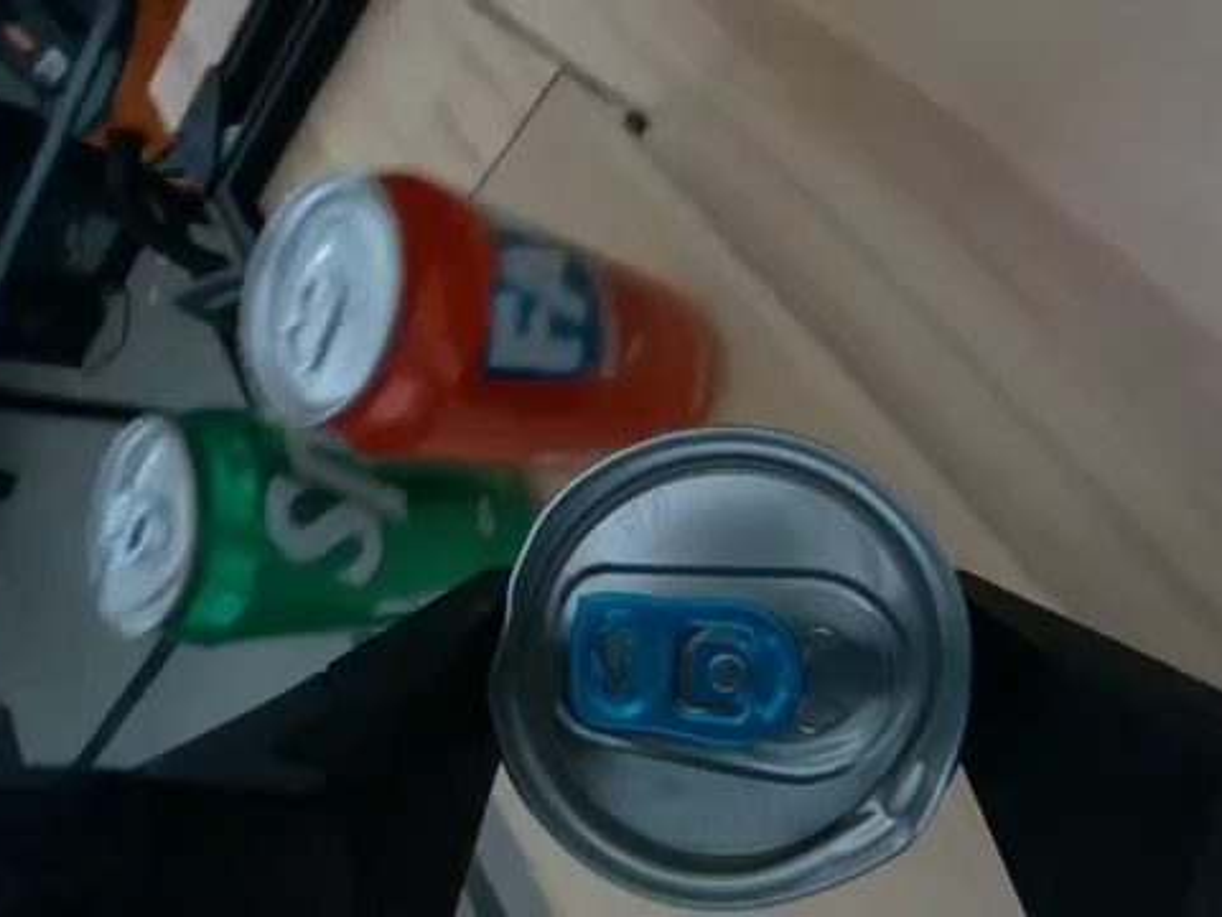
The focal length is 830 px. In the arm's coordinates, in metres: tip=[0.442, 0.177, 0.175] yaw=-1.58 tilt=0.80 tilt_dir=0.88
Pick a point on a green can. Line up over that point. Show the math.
Green can: pixel (263, 536)
Going straight down, the gripper lands at: (733, 610)
Error right in the picture ≈ -0.143 m
Error up in the picture ≈ 0.013 m
Picture right, in the arm's axes = (cos(yaw), sin(yaw)) = (cos(-1.58), sin(-1.58)) = (-0.009, -1.000)
Picture up, in the arm's axes = (-sin(yaw), cos(yaw)) = (1.000, -0.009)
Move = error right * picture right + error up * picture up = -0.143 * (-0.009, -1.000) + 0.013 * (1.000, -0.009) = (0.014, 0.143) m
New position = tip + move = (0.442, 0.177) + (0.014, 0.143) = (0.456, 0.320) m
Length of the move = sqrt(0.014^2 + 0.143^2) = 0.144 m
Lined up to begin with (within 0.02 m)? 0.144 >= 0.02, so no
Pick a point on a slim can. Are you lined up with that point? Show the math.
Slim can: pixel (451, 340)
Going straight down, the gripper lands at: (733, 610)
Error right in the picture ≈ -0.073 m
Error up in the picture ≈ 0.051 m
Picture right, in the arm's axes = (cos(yaw), sin(yaw)) = (cos(-1.58), sin(-1.58)) = (-0.009, -1.000)
Picture up, in the arm's axes = (-sin(yaw), cos(yaw)) = (1.000, -0.009)
Move = error right * picture right + error up * picture up = -0.073 * (-0.009, -1.000) + 0.051 * (1.000, -0.009) = (0.052, 0.073) m
New position = tip + move = (0.442, 0.177) + (0.052, 0.073) = (0.494, 0.250) m
Length of the move = sqrt(0.052^2 + 0.073^2) = 0.090 m
Lined up (within 0.02 m)? 0.090 >= 0.02, so no
